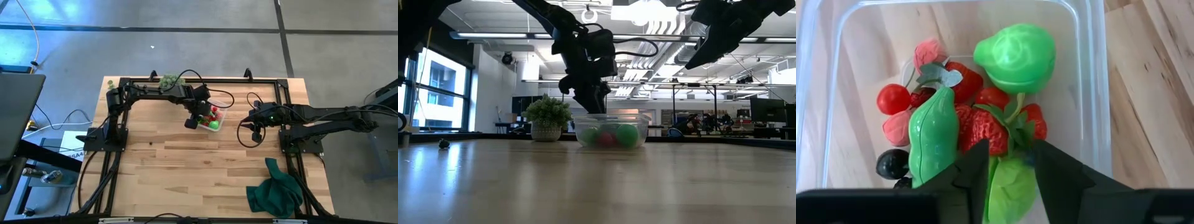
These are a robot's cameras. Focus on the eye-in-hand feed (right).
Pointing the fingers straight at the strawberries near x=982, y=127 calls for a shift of 1.9 centimeters to the left and 0.5 centimeters up.
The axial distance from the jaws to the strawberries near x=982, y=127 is 1.8 centimeters.
